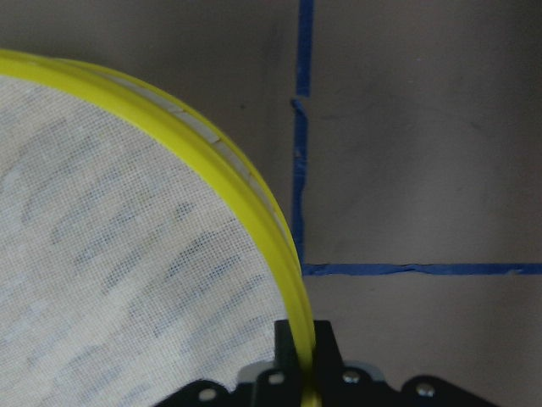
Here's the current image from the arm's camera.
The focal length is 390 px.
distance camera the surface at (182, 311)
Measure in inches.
7 inches
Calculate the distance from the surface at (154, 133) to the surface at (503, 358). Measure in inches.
14 inches
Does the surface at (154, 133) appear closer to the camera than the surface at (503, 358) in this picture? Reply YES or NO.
YES
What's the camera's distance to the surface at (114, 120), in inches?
6 inches
